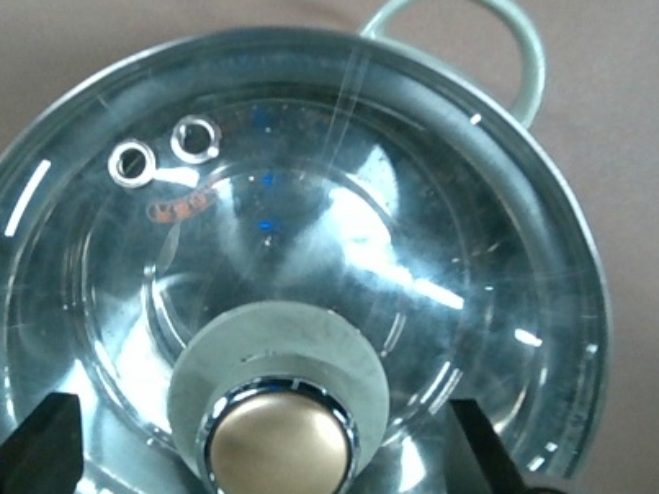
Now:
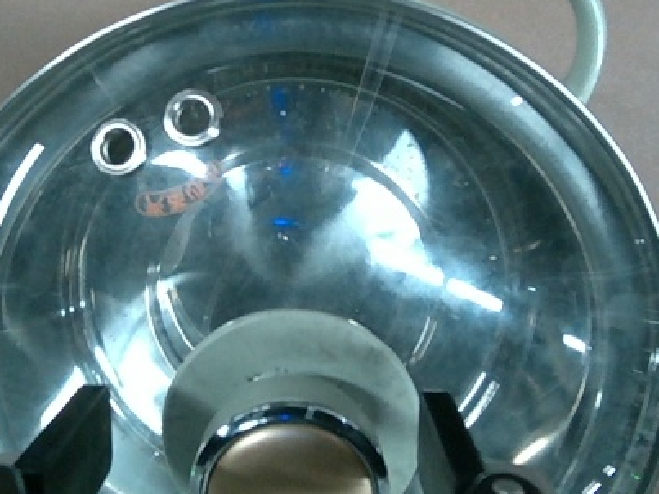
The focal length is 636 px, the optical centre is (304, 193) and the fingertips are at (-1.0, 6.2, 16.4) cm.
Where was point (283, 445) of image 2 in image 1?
[273, 410]
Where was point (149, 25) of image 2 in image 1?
[156, 59]
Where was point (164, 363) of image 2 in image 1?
[157, 356]
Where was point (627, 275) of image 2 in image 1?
[565, 276]
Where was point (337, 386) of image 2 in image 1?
[318, 364]
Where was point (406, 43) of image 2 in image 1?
[375, 75]
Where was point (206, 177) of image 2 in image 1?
[199, 188]
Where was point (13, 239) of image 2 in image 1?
[31, 244]
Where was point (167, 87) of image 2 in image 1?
[168, 110]
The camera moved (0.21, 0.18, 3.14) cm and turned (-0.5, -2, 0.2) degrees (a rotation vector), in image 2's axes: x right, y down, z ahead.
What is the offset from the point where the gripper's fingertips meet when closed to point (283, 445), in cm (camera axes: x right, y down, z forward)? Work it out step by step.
Match in image 1: (273, 410)
Lens distortion: small
With the camera's turn undone = (273, 410) rotated by (0.5, 2, -0.2) degrees = (296, 404)
Disparity in y = 404 - 445 = -41 px
Pixels from centre = 404 - 193 = 211 px
Depth = (focal length · move down - pixels from centre · move ahead) / disparity = (636 · 0.18 - 211 · 3.14) / (-41) = (114.48 - 662.54) / (-41) = -548.06 / (-41) = 13.4 cm
Right of the camera = (x - centre x) · depth / focal length = (283 - 304) · 13.4 / 636 = -0.4 cm
Down from the camera = (y - centre y) · depth / focal length = (445 - 193) · 13.4 / 636 = 5.3 cm
Offset = (right, down, depth) - fingertips = (-0.4, 5.3, 13.4) - (-1.0, 6.2, 16.4) = (0.6, -0.9, -3.0) cm
If I closed now, would that point be between the fingertips? maybe
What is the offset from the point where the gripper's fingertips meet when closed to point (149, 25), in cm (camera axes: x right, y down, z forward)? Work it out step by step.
Match in image 1: (156, 59)
Lens distortion: small
With the camera's turn undone = (156, 59) rotated by (0.5, 2, -0.2) degrees = (178, 55)
Disparity in y = 55 - 25 = 30 px
Pixels from centre = 55 - 193 = -138 px
Depth = (focal length · move down - pixels from centre · move ahead) / disparity = (636 · 0.18 - (-138) · 3.14) / 30 = (114.48 - (-433.32)) / 30 = 547.8 / 30 = 18.3 cm
Right of the camera = (x - centre x) · depth / focal length = (149 - 304) · 18.3 / 636 = -4.5 cm
Down from the camera = (y - centre y) · depth / focal length = (25 - 193) · 18.3 / 636 = -4.8 cm
Offset = (right, down, depth) - fingertips = (-4.5, -4.8, 18.3) - (-1.0, 6.2, 16.4) = (-3.5, -11.0, 1.9) cm
If I closed now, would that point be between the fingertips? no
